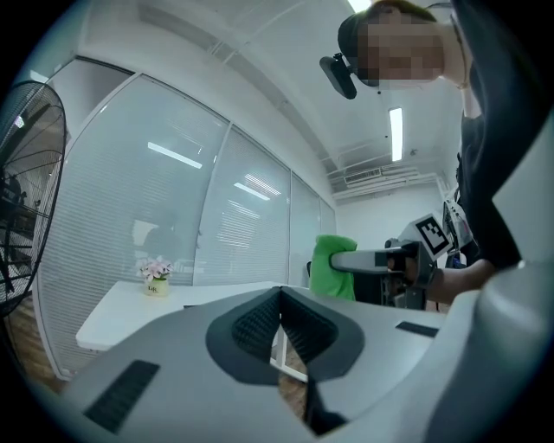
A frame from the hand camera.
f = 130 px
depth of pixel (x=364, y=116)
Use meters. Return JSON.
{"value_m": 1.60}
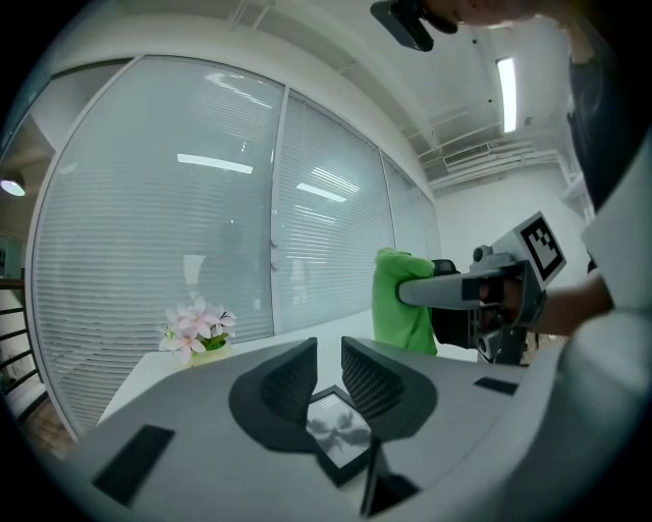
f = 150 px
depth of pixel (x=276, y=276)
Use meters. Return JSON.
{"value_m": 0.60}
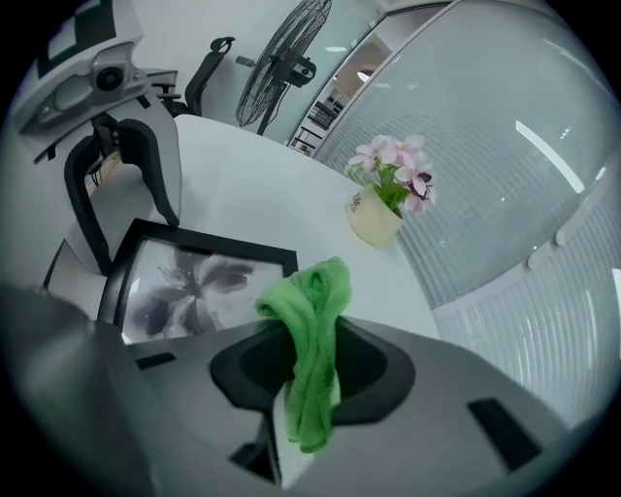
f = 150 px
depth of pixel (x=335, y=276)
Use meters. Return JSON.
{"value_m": 0.10}
